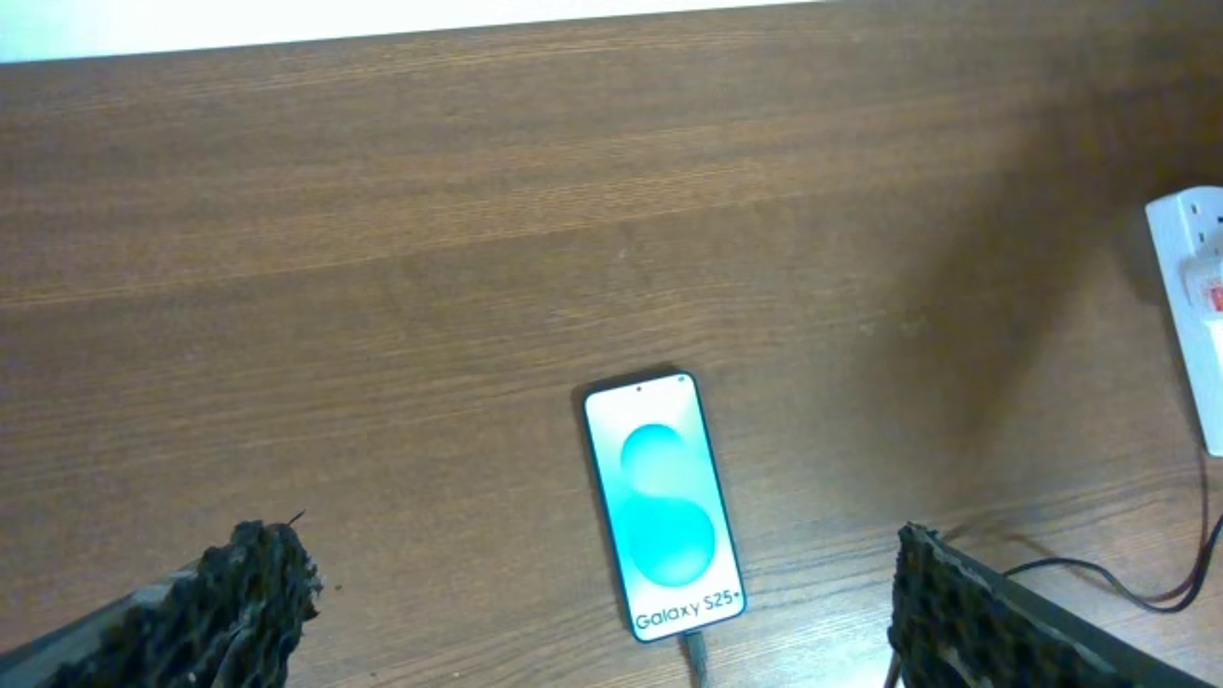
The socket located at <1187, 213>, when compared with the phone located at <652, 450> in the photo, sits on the right.
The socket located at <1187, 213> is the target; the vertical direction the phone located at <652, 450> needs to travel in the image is up.
